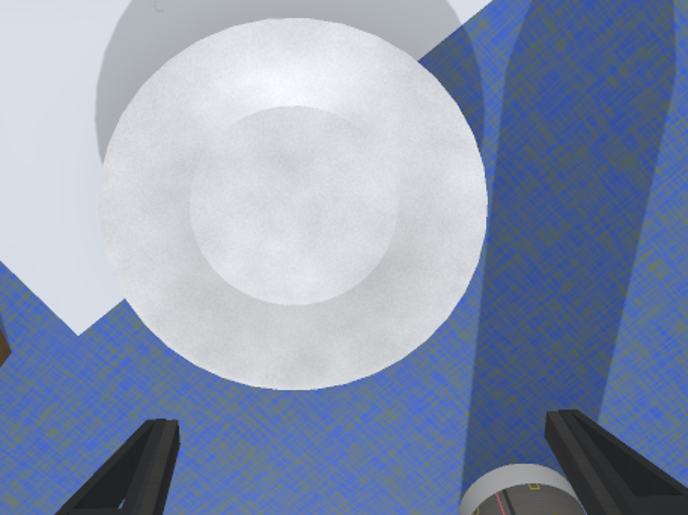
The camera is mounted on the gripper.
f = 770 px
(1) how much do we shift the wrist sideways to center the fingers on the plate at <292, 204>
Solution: 13 mm to the left to line up with the plate at <292, 204>.
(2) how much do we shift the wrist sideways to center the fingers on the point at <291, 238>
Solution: 14 mm to the left to line up with the point at <291, 238>.
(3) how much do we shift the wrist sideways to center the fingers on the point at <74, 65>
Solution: 95 mm to the left to line up with the point at <74, 65>.
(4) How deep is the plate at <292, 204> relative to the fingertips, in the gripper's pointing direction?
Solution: 180 mm.
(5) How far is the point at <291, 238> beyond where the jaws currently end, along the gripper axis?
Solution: 180 mm along the approach axis.
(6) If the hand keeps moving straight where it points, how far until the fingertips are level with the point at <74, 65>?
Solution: Around 184 mm to go.
